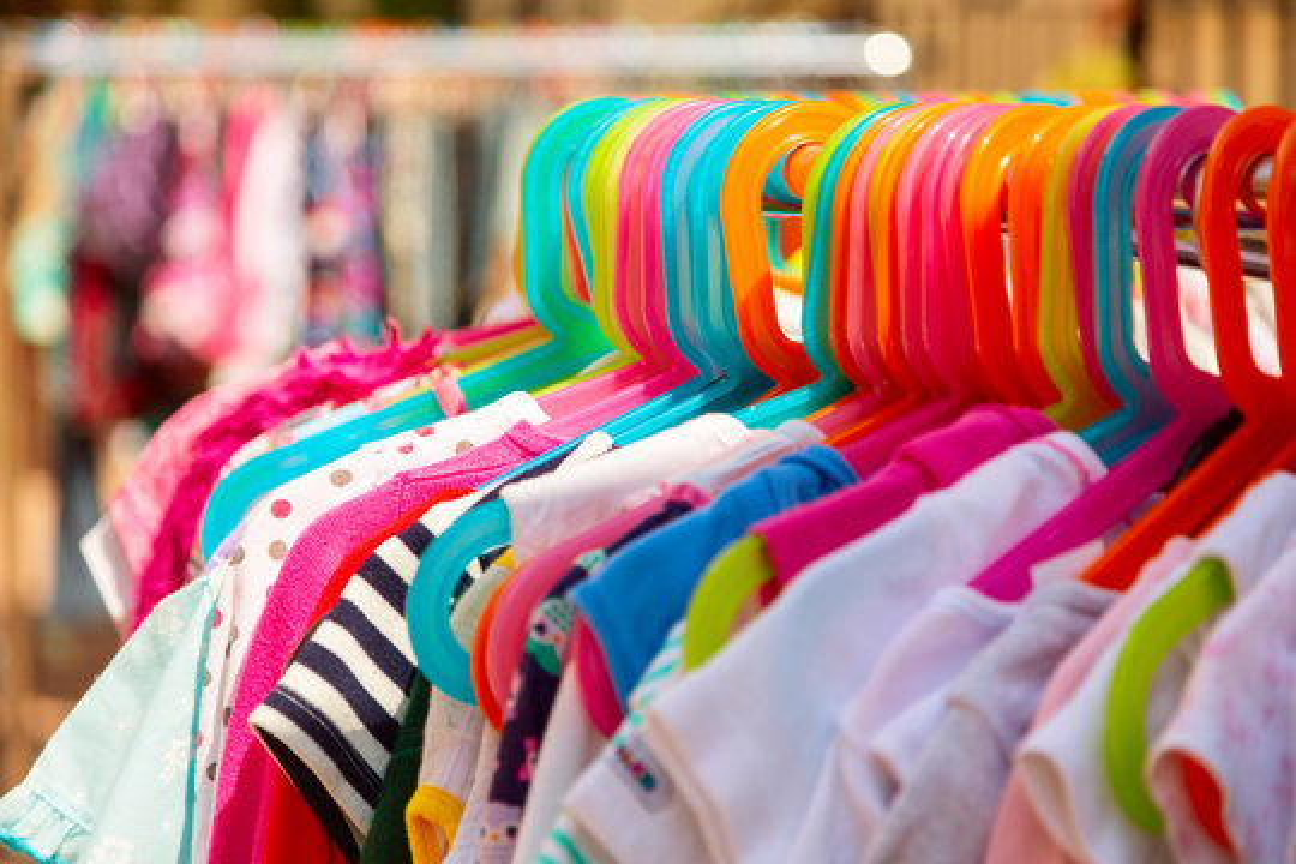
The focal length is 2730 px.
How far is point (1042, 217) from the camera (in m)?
0.83
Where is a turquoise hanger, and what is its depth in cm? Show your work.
Location: (680, 404)
Opposite edges: (426, 673), (776, 106)
Apparent span = sqrt((776 - 426)^2 + (673 - 106)^2) = 666 px
True span: about 23.1 cm
Distance = focal length * true span / apparent span = 2730 * 23.1 / 666 = 94.7 cm
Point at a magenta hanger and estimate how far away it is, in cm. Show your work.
Location: (1165, 366)
Opposite edges: (1021, 596), (1213, 106)
Apparent span = sqrt((1213 - 1021)^2 + (596 - 106)^2) = 526 px
True span: about 15.5 cm
Distance = focal length * true span / apparent span = 2730 * 15.5 / 526 = 80.4 cm
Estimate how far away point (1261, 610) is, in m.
0.68
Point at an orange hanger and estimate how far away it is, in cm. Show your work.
Location: (990, 258)
Opposite edges: (997, 123), (1009, 402)
Apparent span = sqrt((1009 - 997)^2 + (402 - 123)^2) = 279 px
True span: about 8.8 cm
Distance = focal length * true span / apparent span = 2730 * 8.8 / 279 = 86.1 cm
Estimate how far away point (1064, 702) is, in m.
0.69
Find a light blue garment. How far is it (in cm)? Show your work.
Location: (685, 558)
Opposite edges: (598, 637), (829, 447)
Apparent span = sqrt((829 - 598)^2 + (637 - 447)^2) = 299 px
True span: about 8.3 cm
Distance = focal length * true span / apparent span = 2730 * 8.3 / 299 = 75.8 cm
